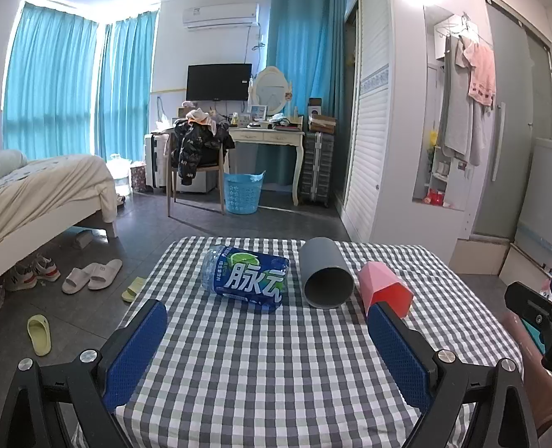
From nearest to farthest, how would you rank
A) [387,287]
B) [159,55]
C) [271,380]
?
[271,380], [387,287], [159,55]

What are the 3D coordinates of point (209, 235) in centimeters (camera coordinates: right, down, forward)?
(-45.6, 8.0, 172.9)

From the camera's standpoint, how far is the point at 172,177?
2.31 meters

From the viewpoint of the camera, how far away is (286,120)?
7.470ft

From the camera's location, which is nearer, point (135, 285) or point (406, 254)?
point (406, 254)

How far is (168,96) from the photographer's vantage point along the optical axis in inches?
102.89

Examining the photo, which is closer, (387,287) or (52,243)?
(387,287)

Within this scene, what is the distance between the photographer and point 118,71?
255.9cm

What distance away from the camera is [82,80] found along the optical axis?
2245 millimetres

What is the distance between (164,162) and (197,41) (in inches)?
59.79

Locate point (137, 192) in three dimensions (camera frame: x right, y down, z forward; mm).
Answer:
(-1571, -375, 2601)

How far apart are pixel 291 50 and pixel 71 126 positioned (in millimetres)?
2855

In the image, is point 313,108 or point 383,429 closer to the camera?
point 383,429

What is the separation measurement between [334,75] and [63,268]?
2.89 metres

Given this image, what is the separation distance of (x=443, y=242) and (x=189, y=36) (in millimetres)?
3251

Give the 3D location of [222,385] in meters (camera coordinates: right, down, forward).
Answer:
(-0.052, 0.159, 0.213)

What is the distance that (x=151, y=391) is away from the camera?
189mm

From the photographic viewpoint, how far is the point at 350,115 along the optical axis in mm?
2402

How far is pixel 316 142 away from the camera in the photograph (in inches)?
88.97

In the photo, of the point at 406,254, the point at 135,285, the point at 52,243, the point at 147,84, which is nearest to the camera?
the point at 406,254

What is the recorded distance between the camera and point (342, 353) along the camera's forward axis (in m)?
0.27

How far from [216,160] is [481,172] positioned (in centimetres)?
187.2

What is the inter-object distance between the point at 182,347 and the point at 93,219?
162.3 cm
